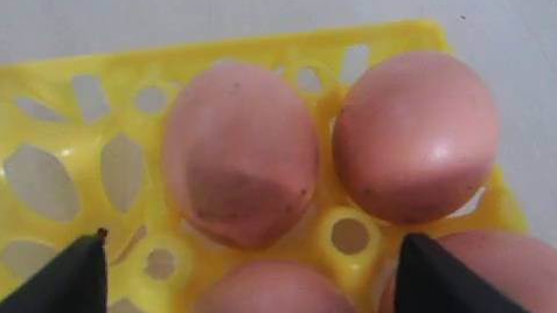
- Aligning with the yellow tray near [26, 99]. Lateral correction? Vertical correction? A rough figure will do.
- left by 73 millimetres, then up by 14 millimetres
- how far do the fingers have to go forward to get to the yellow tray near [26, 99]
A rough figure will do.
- 74 millimetres
